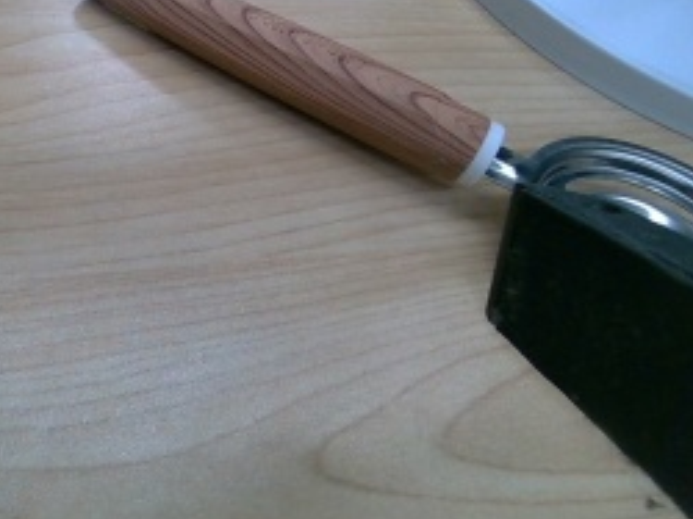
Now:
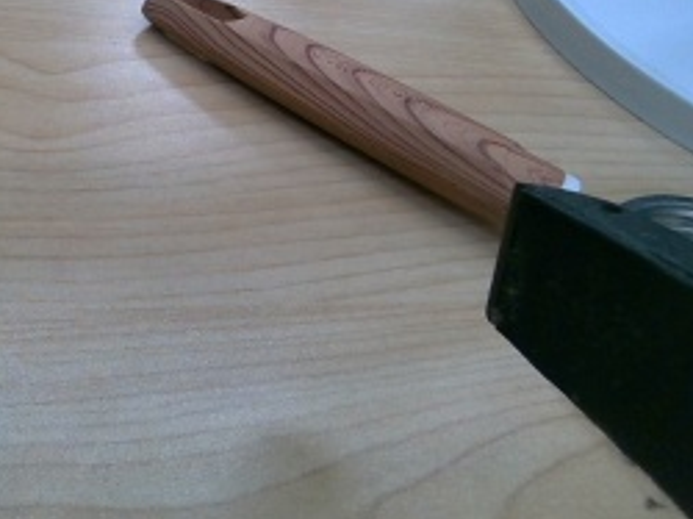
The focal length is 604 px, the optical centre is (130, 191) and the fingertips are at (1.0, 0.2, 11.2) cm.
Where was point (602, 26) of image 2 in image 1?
out of view
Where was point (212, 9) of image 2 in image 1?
out of view
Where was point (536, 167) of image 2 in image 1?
[464, 116]
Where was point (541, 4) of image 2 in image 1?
out of view
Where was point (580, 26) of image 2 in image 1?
out of view
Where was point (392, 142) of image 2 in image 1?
[328, 99]
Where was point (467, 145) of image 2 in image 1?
[399, 98]
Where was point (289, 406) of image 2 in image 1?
[239, 357]
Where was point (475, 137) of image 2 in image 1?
[407, 90]
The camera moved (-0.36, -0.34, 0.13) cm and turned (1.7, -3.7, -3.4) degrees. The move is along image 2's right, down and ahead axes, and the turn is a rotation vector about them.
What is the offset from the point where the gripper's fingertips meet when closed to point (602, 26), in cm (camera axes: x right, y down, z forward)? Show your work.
In image 1: out of view, so can't triangulate
Depth ≈ 20.9 cm
Right of the camera ≈ 16.6 cm
Down from the camera ≈ -5.8 cm
From the fingertips = (right, down, depth) - fingertips = (16.6, -5.8, 20.9) - (1.0, 0.2, 11.2) = (15.6, -6.0, 9.7) cm
Between the fingers? no
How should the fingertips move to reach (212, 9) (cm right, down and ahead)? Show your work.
In image 1: out of view, so can't triangulate
Depth ≈ 17.3 cm
Right of the camera = (x - centre x) × depth / focal length = (212 - 130) × 17.3 / 604 = 2.3 cm
Down from the camera = (y - centre y) × depth / focal length = (9 - 191) × 17.3 / 604 = -5.2 cm
From the fingertips = (right, down, depth) - fingertips = (2.3, -5.2, 17.3) - (1.0, 0.2, 11.2) = (1.3, -5.4, 6.1) cm
Between the fingers? no
